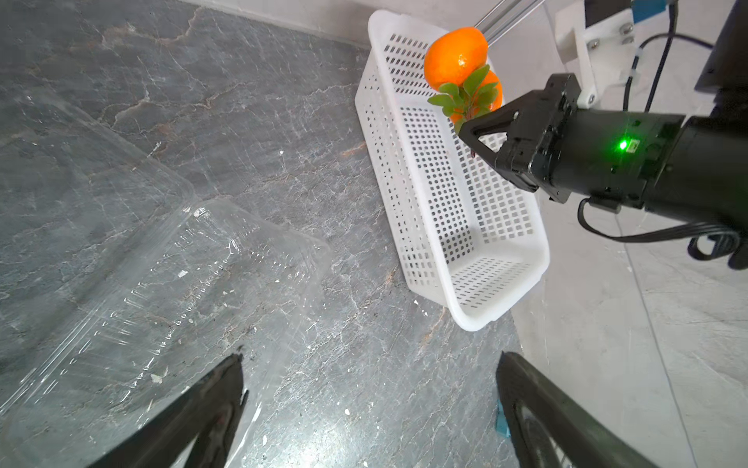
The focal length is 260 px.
The lateral shift required before the jaws line up with the empty box at (182,283) is 163 millimetres to the left.
Projected onto the approach axis, the distance from the fingertips to the empty box at (182,283) comes to 117 millimetres.
